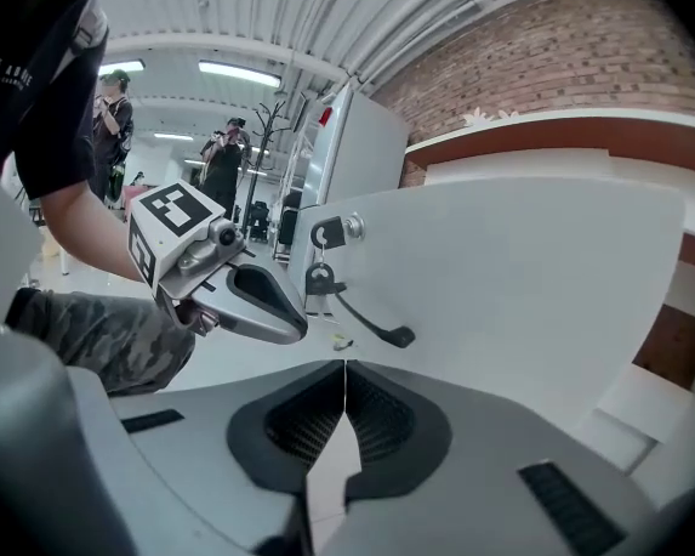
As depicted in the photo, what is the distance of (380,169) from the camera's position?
1.124 meters

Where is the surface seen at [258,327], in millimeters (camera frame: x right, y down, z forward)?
(-76, 43, 148)

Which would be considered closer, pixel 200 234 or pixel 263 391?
pixel 263 391

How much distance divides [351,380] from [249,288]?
0.498 ft

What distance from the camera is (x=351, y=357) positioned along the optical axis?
855 mm

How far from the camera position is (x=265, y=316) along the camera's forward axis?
0.154 metres

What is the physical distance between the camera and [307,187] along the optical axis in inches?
50.05

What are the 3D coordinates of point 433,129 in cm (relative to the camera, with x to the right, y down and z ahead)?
(61.4, -105.0, 100.9)

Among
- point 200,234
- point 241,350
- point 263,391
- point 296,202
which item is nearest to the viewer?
point 263,391

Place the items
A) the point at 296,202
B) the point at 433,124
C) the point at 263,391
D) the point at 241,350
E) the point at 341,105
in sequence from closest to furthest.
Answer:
the point at 263,391 < the point at 241,350 < the point at 341,105 < the point at 433,124 < the point at 296,202

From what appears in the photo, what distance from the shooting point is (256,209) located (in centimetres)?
457.0

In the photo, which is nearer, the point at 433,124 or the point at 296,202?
the point at 433,124

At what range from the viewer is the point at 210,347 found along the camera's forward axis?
2.109 ft

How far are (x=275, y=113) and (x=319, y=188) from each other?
51.61 inches

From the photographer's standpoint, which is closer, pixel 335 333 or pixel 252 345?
pixel 252 345

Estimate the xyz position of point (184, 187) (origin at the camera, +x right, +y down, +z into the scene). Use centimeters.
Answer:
(-16.9, -9.2, 14.1)

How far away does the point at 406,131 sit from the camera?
1128 mm

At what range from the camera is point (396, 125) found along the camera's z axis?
3.521 ft

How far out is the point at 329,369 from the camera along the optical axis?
0.326 feet

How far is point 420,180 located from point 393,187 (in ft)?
0.640

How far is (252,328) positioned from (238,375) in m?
0.607

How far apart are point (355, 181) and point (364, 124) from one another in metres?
0.406

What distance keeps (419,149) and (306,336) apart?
3.053 feet
